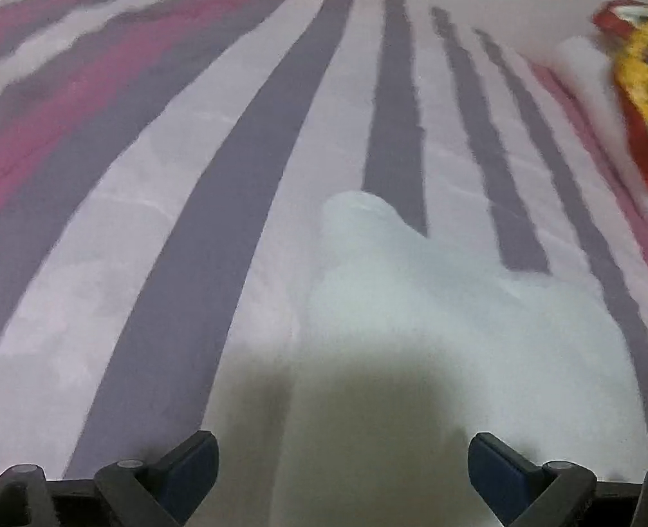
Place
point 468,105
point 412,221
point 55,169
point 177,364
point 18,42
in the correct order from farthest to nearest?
point 468,105
point 18,42
point 412,221
point 55,169
point 177,364

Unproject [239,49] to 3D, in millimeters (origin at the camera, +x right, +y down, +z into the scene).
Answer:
(-90, -225, 463)

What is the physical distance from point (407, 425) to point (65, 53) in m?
0.433

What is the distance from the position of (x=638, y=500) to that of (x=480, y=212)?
310 millimetres

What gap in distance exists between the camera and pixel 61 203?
24.3 cm

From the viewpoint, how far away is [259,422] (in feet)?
0.617

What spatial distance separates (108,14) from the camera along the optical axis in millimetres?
471

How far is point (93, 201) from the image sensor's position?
25.2cm

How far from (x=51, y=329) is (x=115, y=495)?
134 millimetres

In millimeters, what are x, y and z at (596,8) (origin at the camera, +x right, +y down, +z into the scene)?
(600, -604, 851)

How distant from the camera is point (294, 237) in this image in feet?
0.899

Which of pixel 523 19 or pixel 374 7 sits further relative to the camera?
pixel 523 19

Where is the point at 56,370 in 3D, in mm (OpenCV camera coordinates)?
(-111, 41, 173)

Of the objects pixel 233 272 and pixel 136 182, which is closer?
pixel 233 272

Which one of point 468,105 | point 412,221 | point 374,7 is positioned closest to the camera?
point 412,221

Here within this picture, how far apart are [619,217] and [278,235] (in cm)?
41.5

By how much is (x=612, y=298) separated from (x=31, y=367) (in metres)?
0.399

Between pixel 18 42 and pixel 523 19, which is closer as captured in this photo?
pixel 18 42

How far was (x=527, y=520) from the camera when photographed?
0.229 feet

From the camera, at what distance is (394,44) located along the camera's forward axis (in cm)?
62.6

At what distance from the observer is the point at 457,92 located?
0.563 metres

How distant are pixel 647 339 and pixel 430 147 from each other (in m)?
0.251

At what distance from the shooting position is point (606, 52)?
699mm
